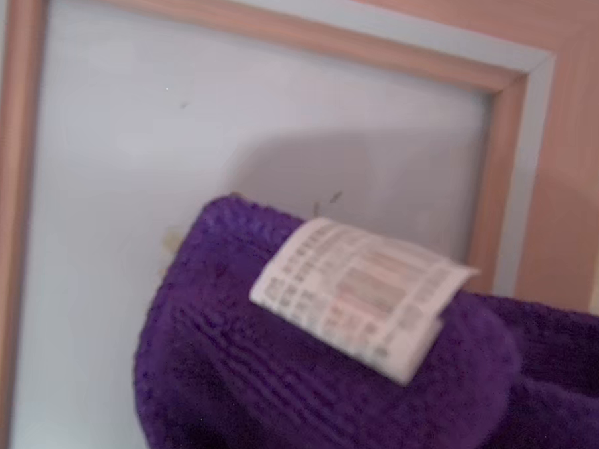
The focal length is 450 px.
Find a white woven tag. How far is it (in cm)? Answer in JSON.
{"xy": [366, 288], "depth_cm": 6.3}
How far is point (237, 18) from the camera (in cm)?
9.4
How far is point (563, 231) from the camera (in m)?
0.11
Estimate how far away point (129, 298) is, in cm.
9.8
